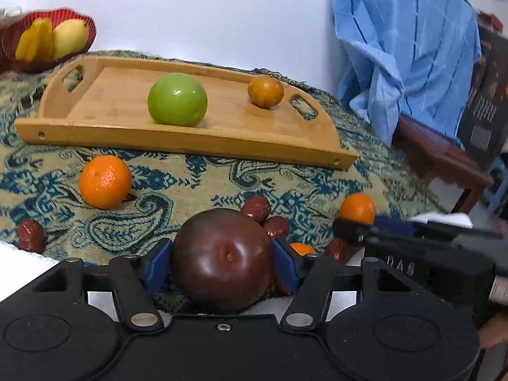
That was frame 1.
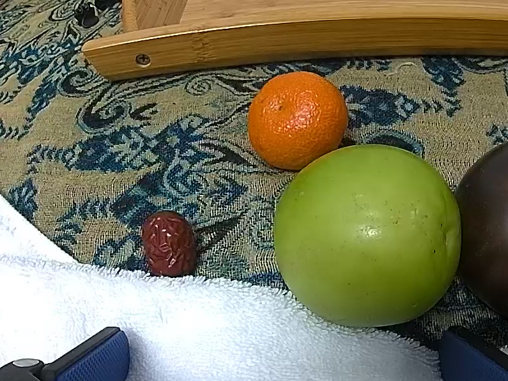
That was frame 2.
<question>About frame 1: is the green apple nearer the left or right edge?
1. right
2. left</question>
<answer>2</answer>
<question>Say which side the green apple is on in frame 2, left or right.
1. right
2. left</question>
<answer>1</answer>
